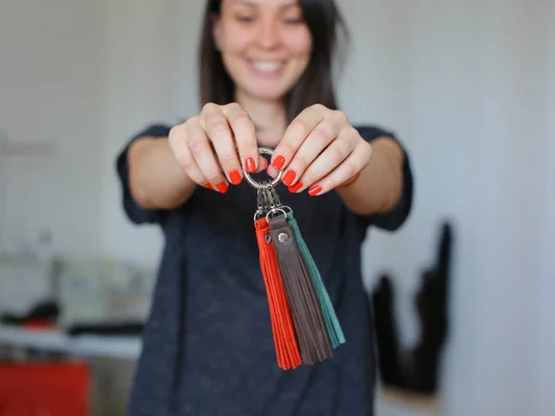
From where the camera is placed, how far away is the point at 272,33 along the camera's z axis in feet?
2.59

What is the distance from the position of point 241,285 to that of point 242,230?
69 millimetres

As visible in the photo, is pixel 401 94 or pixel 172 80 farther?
pixel 172 80

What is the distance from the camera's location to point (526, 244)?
1.78 metres

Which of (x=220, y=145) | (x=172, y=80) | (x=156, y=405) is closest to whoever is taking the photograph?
(x=220, y=145)

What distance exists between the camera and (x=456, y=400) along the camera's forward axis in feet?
6.26

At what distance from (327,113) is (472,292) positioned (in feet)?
4.91

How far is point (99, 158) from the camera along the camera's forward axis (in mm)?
2506

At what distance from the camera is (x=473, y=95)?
185cm

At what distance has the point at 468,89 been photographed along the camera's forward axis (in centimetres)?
186

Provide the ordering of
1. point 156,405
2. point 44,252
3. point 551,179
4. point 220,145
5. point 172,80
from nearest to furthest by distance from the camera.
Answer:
point 220,145 < point 156,405 < point 551,179 < point 44,252 < point 172,80

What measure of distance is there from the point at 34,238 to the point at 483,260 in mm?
1436

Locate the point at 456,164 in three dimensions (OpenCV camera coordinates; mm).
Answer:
(531, -128, 1884)

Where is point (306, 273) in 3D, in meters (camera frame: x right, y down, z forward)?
(0.02, 0.05, 0.51)

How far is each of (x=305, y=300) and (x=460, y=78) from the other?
1538mm

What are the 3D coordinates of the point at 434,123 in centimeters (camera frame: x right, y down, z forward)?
(47, -26, 192)

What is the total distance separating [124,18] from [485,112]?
150 cm

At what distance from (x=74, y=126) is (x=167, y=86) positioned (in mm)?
388

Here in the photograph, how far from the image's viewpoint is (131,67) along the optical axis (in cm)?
253

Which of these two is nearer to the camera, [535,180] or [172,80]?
[535,180]

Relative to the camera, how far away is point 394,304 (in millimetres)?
1953

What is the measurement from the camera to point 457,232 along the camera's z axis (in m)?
1.89
